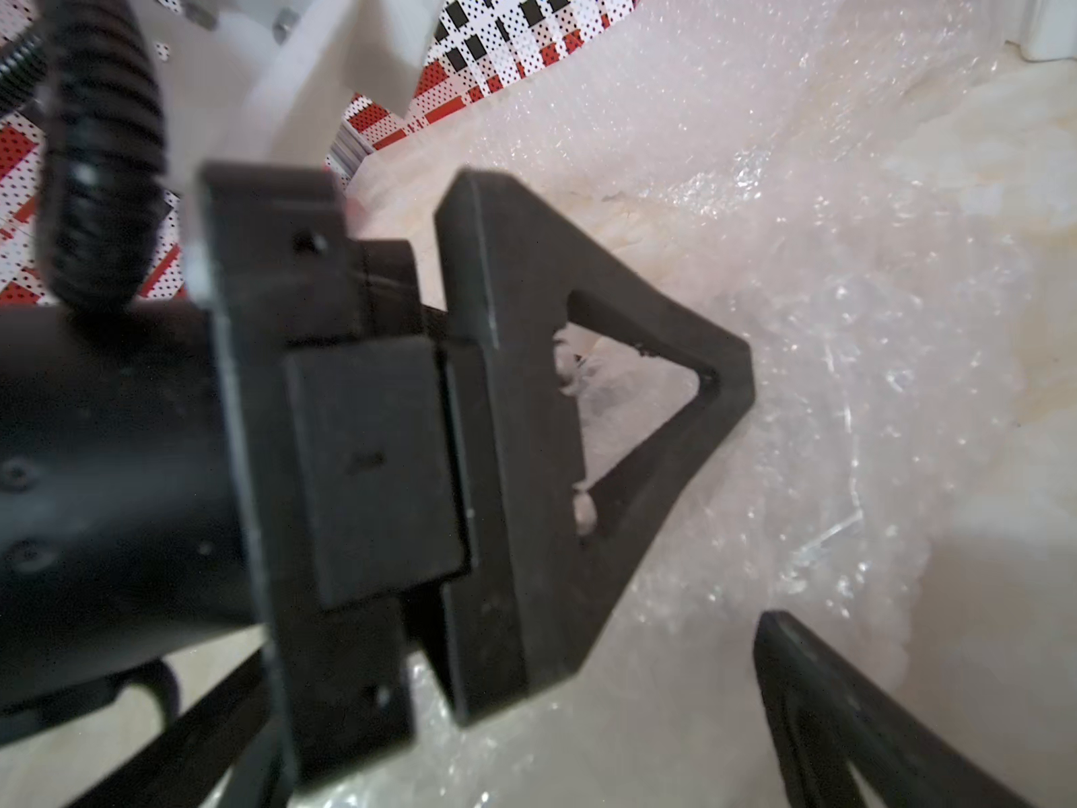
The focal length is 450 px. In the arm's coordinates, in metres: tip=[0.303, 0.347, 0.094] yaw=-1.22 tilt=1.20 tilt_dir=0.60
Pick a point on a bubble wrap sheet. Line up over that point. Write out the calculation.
Bubble wrap sheet: pixel (725, 116)
Spot straight below the gripper: (667, 704)
Offset right in the picture ≈ 0.092 m
Offset up in the picture ≈ 0.288 m
Picture right, in the arm's axes = (cos(yaw), sin(yaw)) = (cos(-1.22), sin(-1.22)) = (0.344, -0.939)
Picture up, in the arm's axes = (-sin(yaw), cos(yaw)) = (0.939, 0.344)
Move = offset right × picture right + offset up × picture up = 0.092 × (0.344, -0.939) + 0.288 × (0.939, 0.344) = (0.302, 0.013) m
Goal = tip + move = (0.303, 0.347) + (0.302, 0.013) = (0.605, 0.360) m
Length of the move = √(0.302² + 0.013²) = 0.302 m
Already lined up (within 0.02 m)? 0.302 ≥ 0.02, so no
